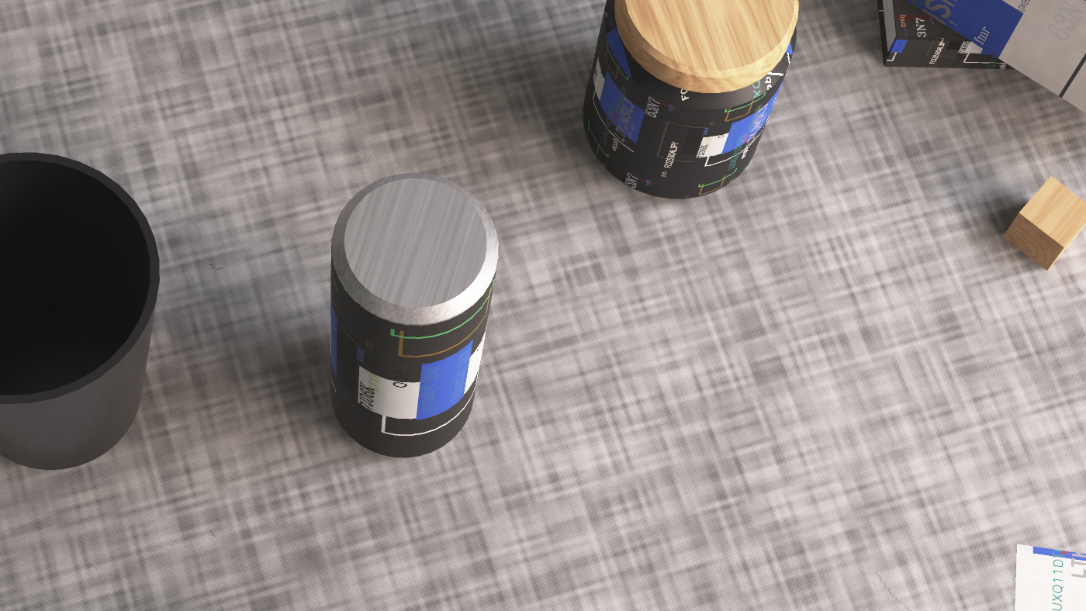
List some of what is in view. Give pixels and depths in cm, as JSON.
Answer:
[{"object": "can", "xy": [409, 312], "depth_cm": 68.0}]

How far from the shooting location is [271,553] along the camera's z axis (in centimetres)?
78.2

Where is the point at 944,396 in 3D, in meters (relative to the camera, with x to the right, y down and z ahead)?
(0.153, 0.035, 0.831)

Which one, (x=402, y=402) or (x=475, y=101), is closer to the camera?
(x=402, y=402)

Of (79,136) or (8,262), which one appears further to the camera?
(79,136)

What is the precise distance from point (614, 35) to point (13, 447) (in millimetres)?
257

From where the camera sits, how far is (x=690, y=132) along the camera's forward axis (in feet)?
2.614

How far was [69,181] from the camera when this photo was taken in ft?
2.395

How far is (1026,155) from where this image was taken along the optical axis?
0.876 metres

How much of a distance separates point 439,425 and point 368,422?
0.025 meters

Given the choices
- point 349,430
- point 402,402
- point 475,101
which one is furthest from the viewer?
point 475,101

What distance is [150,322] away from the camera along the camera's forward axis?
712 millimetres

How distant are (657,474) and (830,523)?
66mm

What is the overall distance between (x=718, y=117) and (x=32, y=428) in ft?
0.867

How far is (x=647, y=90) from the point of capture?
78.1cm

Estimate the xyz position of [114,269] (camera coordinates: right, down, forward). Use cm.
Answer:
(-15.0, -1.3, 76.3)

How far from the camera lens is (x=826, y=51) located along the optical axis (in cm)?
88.6

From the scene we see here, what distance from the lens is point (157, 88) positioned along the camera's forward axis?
852mm
